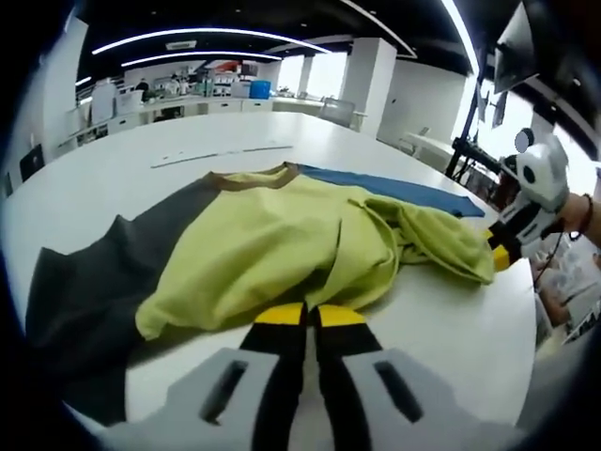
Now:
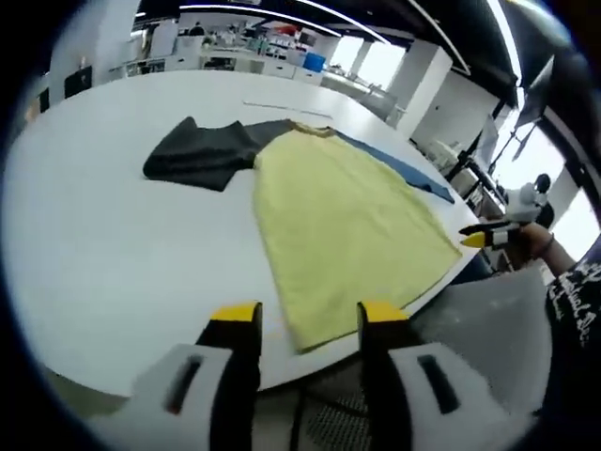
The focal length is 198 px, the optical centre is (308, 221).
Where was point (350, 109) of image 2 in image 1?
[310, 128]
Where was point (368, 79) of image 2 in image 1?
[318, 93]
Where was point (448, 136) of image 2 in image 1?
[415, 125]
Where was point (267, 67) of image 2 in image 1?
[211, 107]
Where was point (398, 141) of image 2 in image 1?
[385, 150]
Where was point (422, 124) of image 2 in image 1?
[383, 122]
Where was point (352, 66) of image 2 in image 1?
[299, 85]
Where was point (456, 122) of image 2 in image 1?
[417, 109]
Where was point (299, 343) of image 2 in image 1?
out of view
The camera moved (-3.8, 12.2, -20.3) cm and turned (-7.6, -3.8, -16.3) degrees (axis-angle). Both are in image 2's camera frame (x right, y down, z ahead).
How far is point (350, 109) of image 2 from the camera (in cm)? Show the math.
Same point in image 1: (310, 128)
Lens distortion: too large to triangulate
Estimated depth ≈ 78.5 cm
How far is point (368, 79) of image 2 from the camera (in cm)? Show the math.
Same point in image 1: (318, 93)
Lens distortion: too large to triangulate
Estimated depth ≈ 420.2 cm
